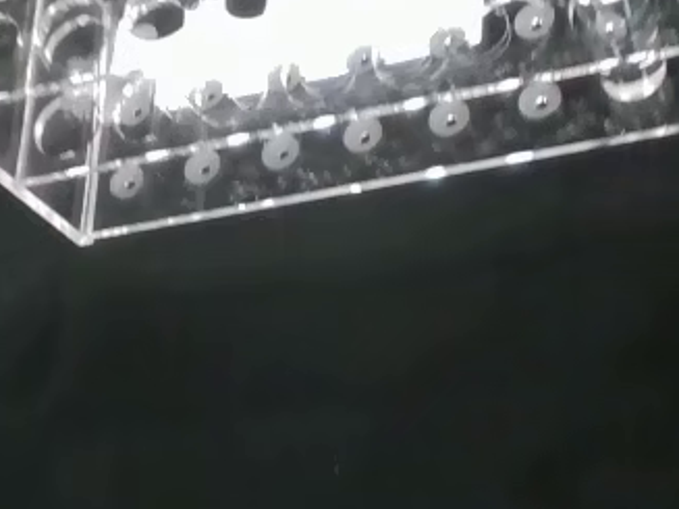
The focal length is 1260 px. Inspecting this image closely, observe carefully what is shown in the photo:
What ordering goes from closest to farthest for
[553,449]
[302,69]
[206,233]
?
[553,449]
[302,69]
[206,233]

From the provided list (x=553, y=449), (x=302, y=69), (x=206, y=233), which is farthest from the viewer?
(x=206, y=233)

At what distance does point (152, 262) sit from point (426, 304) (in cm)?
8.1

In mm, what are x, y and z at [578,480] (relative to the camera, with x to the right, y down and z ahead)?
(52, 49, 275)

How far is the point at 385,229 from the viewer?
0.32 m

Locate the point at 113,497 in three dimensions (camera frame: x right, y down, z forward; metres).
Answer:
(-0.056, 0.061, 0.316)

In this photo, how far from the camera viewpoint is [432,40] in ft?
0.97

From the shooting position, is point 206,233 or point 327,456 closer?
point 327,456

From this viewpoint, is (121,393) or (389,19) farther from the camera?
(121,393)

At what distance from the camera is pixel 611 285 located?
292 mm

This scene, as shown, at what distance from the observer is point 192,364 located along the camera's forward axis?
1.063 ft

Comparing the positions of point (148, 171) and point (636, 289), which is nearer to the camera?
point (636, 289)

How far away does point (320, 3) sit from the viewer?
30.3 cm

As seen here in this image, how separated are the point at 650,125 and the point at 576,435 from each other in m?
0.08

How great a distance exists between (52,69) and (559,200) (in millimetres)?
126

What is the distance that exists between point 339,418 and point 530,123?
0.09 m

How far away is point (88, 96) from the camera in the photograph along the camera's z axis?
317 millimetres

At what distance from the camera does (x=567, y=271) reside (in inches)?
11.71

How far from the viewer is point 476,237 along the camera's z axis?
31.0 centimetres

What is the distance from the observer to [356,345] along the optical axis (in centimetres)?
30.9

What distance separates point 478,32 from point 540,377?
0.08 meters

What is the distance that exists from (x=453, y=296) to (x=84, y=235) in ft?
0.36

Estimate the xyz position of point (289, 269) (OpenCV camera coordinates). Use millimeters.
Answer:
(-13, 4, 326)
